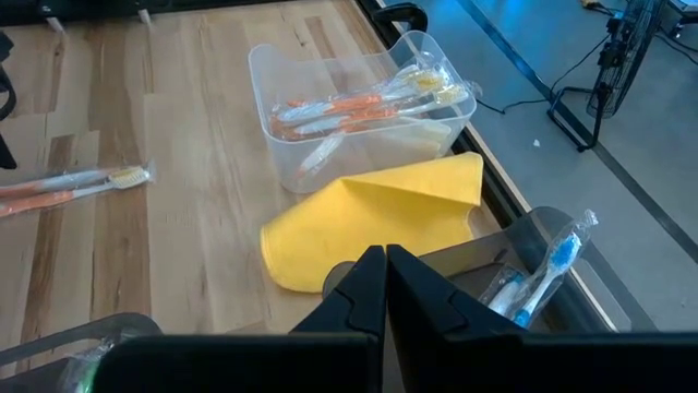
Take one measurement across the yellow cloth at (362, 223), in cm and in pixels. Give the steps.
True size ~ 20.2 cm
Endpoints: (264, 257), (480, 183)
Apparent size = sqrt((480 - 264)**2 + (257 - 183)**2) = 228 px
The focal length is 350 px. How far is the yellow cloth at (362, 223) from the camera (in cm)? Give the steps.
Distance = focal length * true size / apparent size = 350 * 20.2 / 228 = 31.0 cm
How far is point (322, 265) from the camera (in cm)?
29.6
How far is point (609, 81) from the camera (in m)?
1.56
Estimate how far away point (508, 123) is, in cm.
178.0
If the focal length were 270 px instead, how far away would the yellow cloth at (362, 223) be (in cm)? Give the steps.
Distance = focal length * true size / apparent size = 270 * 20.2 / 228 = 23.9 cm
